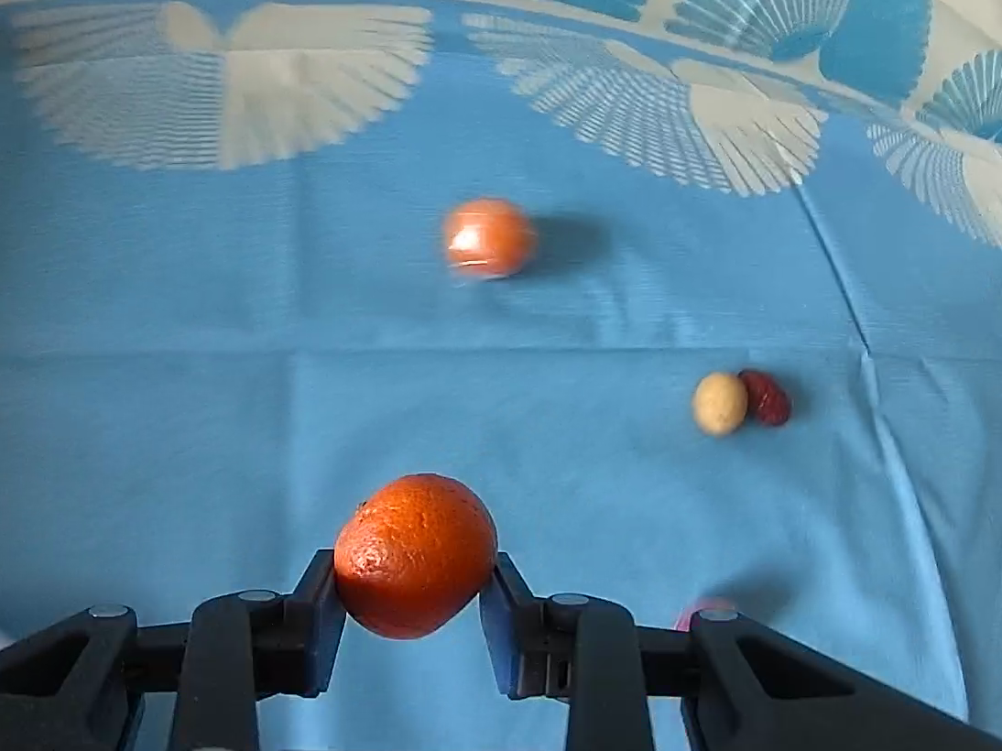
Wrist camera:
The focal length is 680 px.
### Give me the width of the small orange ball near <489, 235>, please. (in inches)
1.7 in

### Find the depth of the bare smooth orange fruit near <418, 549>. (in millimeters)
125 mm

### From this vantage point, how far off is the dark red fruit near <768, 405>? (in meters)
0.293 m

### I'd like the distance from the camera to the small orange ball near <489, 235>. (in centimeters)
30.1 cm

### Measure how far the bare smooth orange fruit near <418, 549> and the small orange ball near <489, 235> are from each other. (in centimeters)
20.7 cm

